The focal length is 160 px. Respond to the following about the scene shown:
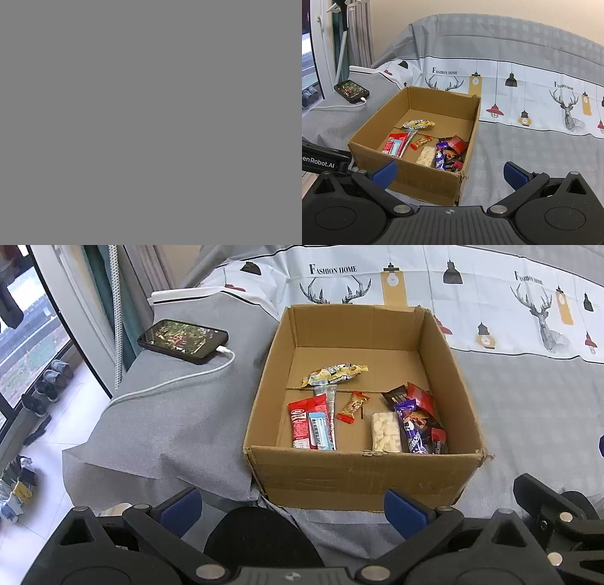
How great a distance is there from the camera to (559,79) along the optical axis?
2.178 feet

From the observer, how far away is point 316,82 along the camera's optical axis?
1888 mm

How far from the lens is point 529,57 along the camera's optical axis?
2.247 feet

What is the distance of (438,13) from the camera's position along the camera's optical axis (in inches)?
32.12

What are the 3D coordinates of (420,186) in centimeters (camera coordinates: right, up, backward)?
(-7.1, -13.8, -33.2)

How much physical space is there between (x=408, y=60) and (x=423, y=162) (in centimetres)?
60.7

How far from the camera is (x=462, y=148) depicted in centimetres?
45.3

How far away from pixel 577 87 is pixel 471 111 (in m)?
0.595

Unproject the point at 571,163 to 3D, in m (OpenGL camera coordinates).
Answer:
(0.414, -0.143, -0.450)

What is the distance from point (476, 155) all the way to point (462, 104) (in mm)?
186

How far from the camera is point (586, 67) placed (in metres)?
0.629

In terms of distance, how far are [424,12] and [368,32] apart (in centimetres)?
45.6

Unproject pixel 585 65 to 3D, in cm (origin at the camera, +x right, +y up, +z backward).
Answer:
(71.6, 31.2, -63.0)

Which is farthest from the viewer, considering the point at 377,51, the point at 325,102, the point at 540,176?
the point at 377,51

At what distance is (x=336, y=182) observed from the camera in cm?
6.7

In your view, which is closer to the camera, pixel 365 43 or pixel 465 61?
pixel 465 61

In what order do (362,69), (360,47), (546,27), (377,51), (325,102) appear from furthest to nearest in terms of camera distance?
(377,51) > (360,47) > (546,27) > (362,69) > (325,102)

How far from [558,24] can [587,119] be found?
1.775ft

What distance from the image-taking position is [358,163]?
361 mm

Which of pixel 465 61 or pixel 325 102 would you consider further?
pixel 465 61

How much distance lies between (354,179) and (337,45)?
3.605 feet

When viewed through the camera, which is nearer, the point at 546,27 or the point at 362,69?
the point at 362,69

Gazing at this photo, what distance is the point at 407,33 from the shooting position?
76.9 centimetres
